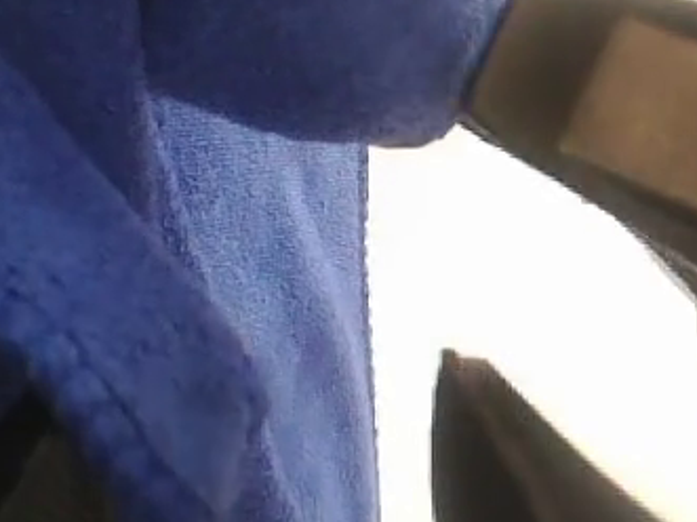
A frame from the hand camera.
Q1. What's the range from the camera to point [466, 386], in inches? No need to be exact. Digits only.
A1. 5

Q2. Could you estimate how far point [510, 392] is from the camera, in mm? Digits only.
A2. 110

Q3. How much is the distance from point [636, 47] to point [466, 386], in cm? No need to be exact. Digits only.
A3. 5

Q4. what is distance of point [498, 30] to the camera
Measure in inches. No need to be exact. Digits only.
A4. 6

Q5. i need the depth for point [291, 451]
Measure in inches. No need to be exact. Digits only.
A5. 9

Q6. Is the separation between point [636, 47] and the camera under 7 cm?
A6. no

